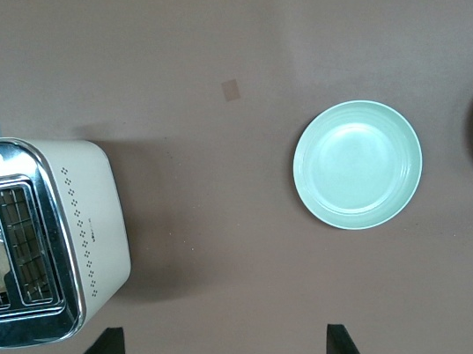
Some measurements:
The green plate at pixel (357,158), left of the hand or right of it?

right

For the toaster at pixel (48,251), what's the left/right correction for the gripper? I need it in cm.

left: 22.3 cm

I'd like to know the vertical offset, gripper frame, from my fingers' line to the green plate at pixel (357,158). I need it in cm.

up: 10.1 cm

